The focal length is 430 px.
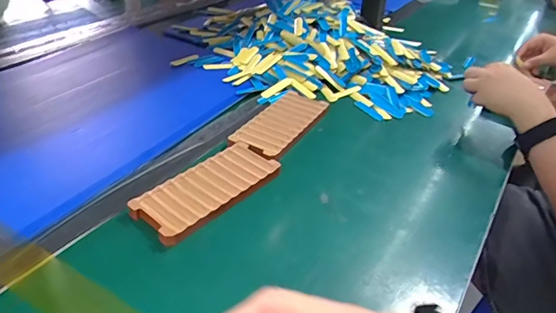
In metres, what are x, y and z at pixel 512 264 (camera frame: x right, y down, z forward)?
(0.375, 0.172, 0.686)

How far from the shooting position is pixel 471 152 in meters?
0.640

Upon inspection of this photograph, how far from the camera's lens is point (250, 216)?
0.484 m

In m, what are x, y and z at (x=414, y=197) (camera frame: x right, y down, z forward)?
(0.170, 0.051, 0.535)

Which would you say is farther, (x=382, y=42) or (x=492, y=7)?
(x=492, y=7)

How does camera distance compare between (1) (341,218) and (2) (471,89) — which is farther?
(2) (471,89)

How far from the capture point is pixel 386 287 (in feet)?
1.444

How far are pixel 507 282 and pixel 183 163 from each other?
0.549 m

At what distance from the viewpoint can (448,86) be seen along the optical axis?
0.790m

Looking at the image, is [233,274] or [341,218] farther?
[341,218]

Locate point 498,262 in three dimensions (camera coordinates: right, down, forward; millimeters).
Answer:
(358, 171, 696)

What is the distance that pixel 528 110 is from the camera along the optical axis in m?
0.594

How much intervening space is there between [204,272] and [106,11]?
52.15 inches

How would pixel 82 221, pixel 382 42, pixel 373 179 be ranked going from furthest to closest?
pixel 382 42
pixel 373 179
pixel 82 221

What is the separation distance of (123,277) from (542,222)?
614mm

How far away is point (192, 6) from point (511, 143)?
87.1 cm

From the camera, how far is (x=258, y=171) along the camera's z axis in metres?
0.541

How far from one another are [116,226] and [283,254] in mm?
187

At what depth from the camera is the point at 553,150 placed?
0.572 meters

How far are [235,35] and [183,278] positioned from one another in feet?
2.042

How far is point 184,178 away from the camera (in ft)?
1.711

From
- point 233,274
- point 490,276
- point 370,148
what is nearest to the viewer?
point 233,274

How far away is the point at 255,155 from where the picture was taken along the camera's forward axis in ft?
1.864
